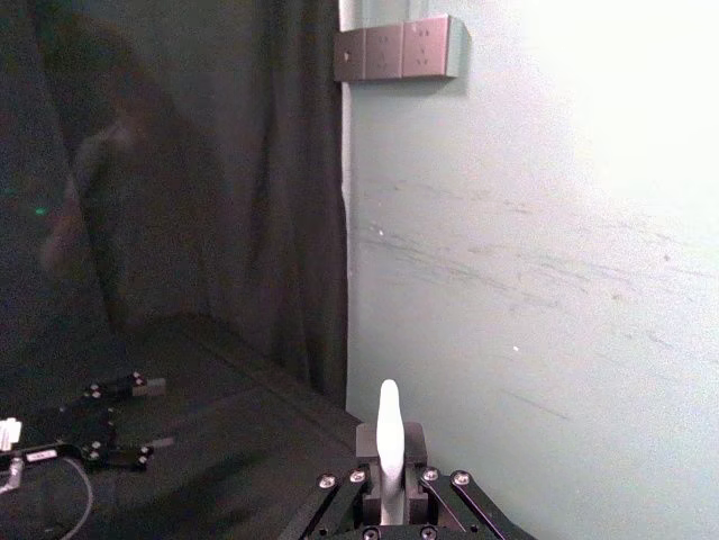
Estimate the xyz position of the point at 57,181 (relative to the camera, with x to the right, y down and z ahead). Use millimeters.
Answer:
(-515, -152, 750)

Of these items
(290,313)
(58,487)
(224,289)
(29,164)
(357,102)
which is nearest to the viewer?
(58,487)

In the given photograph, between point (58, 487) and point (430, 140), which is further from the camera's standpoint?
point (430, 140)

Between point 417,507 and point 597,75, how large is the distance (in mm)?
650

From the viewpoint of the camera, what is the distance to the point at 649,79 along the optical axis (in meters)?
0.56

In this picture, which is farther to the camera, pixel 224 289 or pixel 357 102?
pixel 224 289

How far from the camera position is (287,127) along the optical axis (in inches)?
35.29

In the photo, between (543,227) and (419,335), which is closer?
(543,227)

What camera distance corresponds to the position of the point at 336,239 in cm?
97.9

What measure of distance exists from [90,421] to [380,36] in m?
0.73

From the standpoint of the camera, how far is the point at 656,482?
66.3 centimetres

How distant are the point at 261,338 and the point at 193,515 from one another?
0.57 m

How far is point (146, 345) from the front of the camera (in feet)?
2.73

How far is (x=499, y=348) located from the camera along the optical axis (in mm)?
800

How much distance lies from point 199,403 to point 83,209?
41.8cm

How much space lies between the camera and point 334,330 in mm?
1042

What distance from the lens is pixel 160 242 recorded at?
883mm

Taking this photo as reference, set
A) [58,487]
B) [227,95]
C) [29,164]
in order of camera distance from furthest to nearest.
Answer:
[227,95]
[29,164]
[58,487]

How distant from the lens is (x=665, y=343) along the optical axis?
61.2 cm

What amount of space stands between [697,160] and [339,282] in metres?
0.68

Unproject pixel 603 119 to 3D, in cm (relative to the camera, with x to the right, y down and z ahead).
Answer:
(33.6, -20.7, 60.2)

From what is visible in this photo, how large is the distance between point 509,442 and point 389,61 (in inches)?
28.89

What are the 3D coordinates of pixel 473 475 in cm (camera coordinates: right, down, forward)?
(23.6, 42.1, 90.7)
